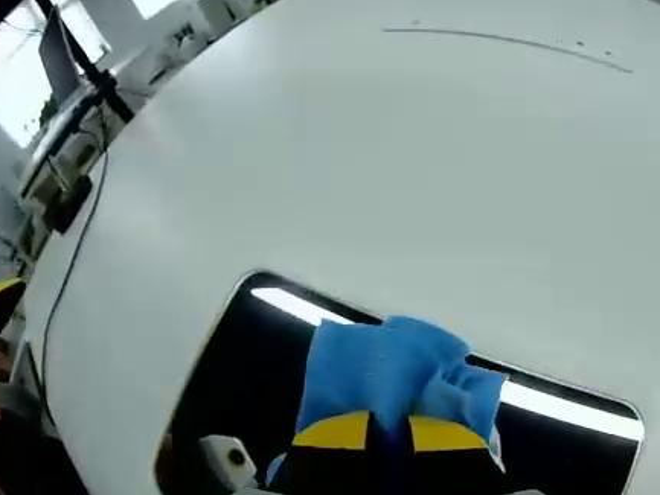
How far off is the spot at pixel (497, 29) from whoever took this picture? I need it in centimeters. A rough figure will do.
Around 27 cm.
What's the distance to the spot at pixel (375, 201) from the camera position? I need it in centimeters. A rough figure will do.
19 cm.
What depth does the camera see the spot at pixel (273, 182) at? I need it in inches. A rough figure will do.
Looks like 9 in.
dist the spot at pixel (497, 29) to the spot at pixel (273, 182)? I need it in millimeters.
Somewhere around 310 mm.
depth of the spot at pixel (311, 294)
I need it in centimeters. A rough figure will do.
It's 17 cm away.
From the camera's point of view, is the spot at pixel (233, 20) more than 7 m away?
no
